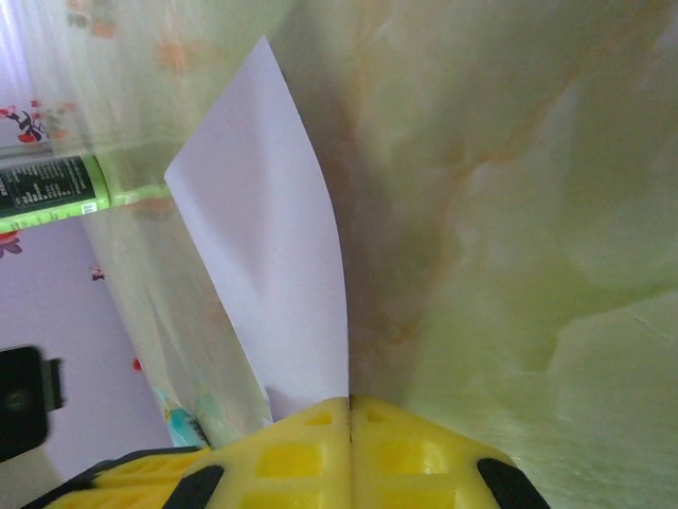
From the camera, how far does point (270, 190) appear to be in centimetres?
12.1

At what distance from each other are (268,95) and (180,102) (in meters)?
0.073

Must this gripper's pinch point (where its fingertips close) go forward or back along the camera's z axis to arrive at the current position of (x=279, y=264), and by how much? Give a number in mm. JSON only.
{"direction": "forward", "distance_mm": 38}

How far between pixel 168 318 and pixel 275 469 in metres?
0.278

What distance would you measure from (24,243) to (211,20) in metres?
0.740

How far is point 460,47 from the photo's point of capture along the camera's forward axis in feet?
0.210

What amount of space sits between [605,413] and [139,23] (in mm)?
206

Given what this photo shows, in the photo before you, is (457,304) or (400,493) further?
(457,304)

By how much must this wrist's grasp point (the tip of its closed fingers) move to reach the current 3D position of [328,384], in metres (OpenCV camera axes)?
(-0.006, 0.005, 0.038)

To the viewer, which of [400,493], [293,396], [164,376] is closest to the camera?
[400,493]

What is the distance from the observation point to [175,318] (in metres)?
0.302

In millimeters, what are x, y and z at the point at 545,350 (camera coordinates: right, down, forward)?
(34, 16, 69)

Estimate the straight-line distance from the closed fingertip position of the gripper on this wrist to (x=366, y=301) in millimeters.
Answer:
28

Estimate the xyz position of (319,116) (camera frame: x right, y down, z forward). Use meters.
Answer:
(-0.005, -0.033, 0.097)

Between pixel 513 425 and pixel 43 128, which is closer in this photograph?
pixel 513 425

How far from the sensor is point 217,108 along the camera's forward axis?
130 mm

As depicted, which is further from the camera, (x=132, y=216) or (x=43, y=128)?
(x=43, y=128)

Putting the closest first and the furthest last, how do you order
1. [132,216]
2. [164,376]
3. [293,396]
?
[293,396] → [132,216] → [164,376]

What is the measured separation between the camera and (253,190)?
12.9 centimetres

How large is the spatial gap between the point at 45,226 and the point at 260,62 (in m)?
0.769

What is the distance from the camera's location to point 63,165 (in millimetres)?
342

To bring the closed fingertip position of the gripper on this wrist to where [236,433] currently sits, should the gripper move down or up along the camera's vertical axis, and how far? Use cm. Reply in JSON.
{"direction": "down", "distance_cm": 7.8}

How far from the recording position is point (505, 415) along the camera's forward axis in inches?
3.17

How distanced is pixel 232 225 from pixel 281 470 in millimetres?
94

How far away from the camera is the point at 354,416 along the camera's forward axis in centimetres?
8.0

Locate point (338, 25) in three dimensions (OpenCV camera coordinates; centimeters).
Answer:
(-0.1, -4.6, 8.3)

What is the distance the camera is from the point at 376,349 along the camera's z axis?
0.355 feet
